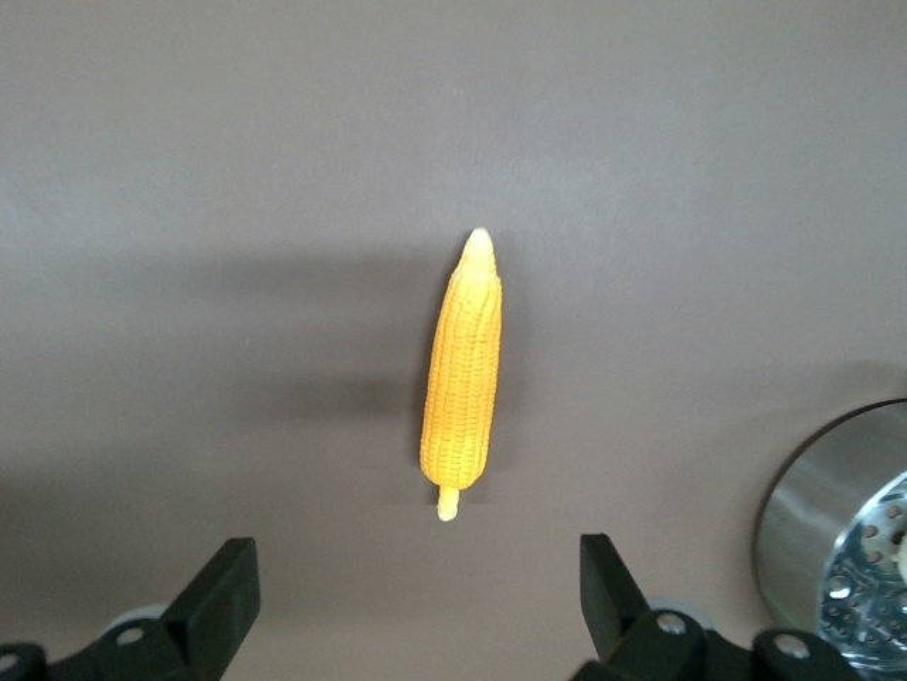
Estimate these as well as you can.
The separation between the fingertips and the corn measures 21 cm.
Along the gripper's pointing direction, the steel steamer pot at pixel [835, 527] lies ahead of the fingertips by 18 cm.
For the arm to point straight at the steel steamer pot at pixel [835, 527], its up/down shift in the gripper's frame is 8 cm down.
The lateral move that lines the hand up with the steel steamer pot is 26 cm to the right.
